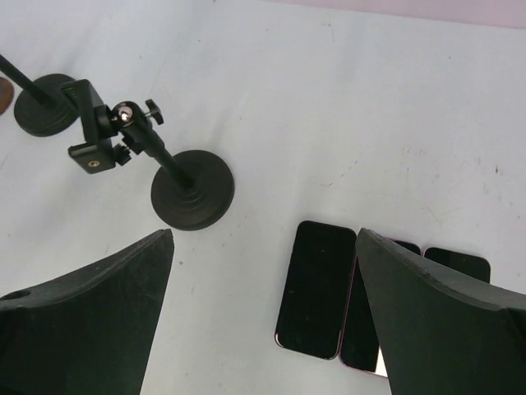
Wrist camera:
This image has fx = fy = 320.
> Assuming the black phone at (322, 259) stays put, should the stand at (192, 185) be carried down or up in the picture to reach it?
Down.
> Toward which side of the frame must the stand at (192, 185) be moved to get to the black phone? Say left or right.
Right.
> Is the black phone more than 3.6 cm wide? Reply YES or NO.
YES.
